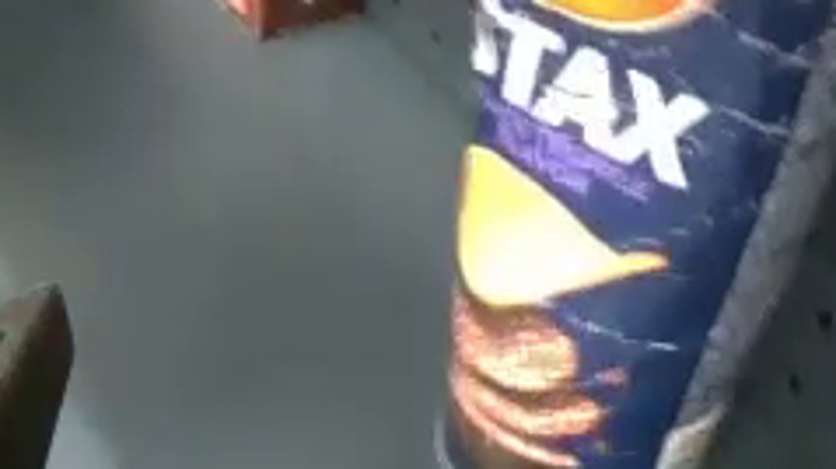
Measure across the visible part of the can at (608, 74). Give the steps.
Physical size ≈ 6.6 cm
Opposite edges: (477, 22), (831, 163)
Apparent size = sqrt((831 - 477)^2 + (163 - 22)^2) = 381 px
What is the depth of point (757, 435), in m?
0.326
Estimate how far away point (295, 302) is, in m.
0.351
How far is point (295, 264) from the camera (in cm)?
36.2
